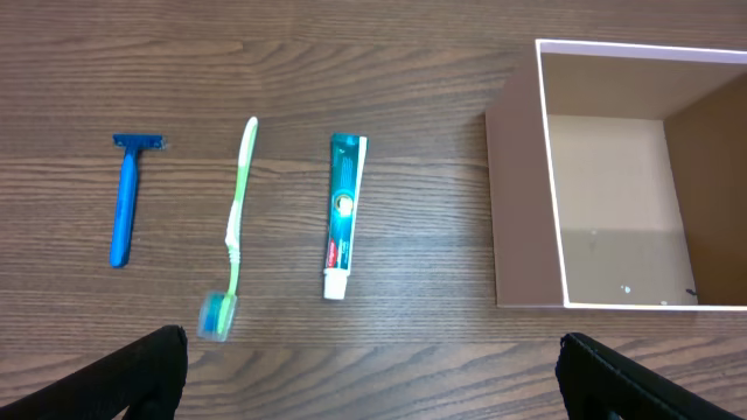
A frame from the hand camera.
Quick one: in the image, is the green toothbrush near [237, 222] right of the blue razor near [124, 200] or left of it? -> right
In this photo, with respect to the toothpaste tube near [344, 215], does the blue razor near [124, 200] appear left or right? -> left
